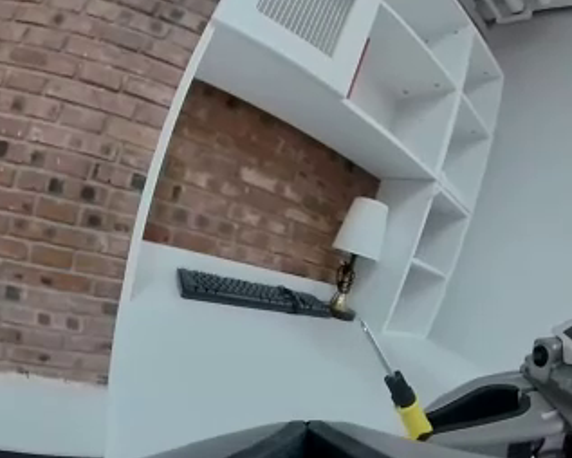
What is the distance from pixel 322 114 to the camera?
0.682m

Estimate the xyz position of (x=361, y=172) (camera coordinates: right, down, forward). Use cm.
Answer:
(28.4, -22.2, 103.0)

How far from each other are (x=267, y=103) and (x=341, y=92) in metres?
0.226

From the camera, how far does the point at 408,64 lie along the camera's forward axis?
776 mm

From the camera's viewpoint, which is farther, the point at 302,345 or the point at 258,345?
the point at 302,345

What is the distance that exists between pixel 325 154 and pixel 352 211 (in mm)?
240

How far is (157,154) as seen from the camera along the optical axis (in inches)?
17.37

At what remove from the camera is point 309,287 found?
898 mm

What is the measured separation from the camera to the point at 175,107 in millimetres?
443

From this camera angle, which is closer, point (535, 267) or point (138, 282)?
point (138, 282)

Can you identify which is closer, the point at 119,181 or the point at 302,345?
the point at 302,345

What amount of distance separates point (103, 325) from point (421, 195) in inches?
40.70

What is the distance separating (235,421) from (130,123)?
0.735 metres

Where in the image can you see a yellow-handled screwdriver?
(408, 408)

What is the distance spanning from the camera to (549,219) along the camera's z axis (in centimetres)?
88.1

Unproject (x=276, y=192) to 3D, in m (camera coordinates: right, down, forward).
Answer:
(-0.029, -0.119, 0.885)

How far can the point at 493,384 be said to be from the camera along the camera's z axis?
16.6 cm

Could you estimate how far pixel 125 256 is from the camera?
69.9 centimetres
